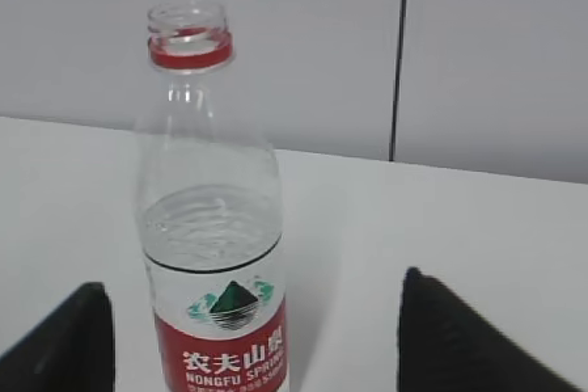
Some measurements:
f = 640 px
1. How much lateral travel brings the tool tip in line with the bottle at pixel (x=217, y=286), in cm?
left by 1.4
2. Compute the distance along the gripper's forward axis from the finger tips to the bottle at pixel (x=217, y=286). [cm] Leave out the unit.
12.9
